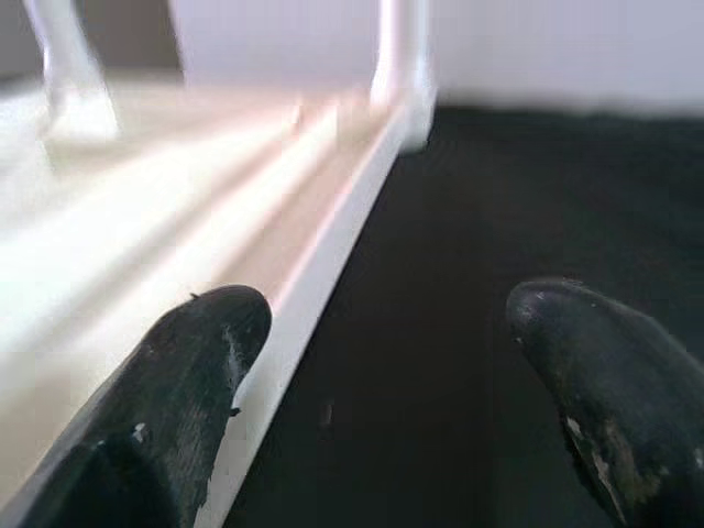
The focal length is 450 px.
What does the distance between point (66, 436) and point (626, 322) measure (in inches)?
3.29

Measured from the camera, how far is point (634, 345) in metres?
0.068

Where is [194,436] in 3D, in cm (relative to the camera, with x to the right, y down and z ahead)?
(-2.4, 2.7, 6.7)

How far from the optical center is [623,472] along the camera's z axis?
0.065 metres

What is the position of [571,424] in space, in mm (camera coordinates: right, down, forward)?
(38, 28, 76)

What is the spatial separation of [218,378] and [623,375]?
0.064 meters

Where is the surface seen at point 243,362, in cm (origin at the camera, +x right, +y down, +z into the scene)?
(-2.1, 2.0, 8.7)

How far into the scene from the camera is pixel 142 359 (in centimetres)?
6.6

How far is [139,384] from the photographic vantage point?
0.203ft

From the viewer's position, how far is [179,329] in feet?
0.239

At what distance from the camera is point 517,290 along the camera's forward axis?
0.316 ft

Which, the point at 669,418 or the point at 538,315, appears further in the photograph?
the point at 538,315

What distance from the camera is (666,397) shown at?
61 millimetres

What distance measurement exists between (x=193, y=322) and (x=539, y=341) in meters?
0.064

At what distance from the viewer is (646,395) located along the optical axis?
63 mm

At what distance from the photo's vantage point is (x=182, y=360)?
68 millimetres
